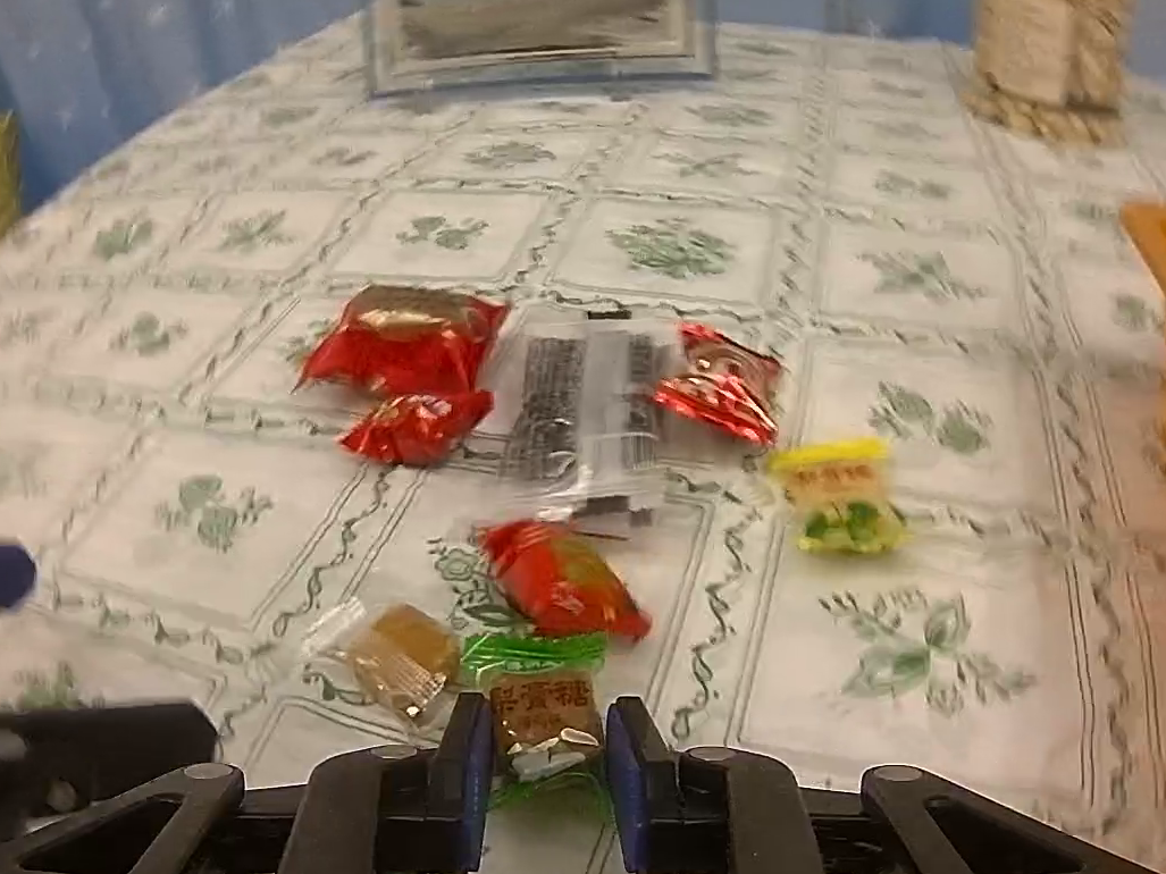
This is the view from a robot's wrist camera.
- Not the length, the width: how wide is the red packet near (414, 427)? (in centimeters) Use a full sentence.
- The estimated width of the red packet near (414, 427) is 2.1 centimeters.
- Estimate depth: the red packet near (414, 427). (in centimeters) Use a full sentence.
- The red packet near (414, 427) appears at a camera distance of 23.9 centimeters.
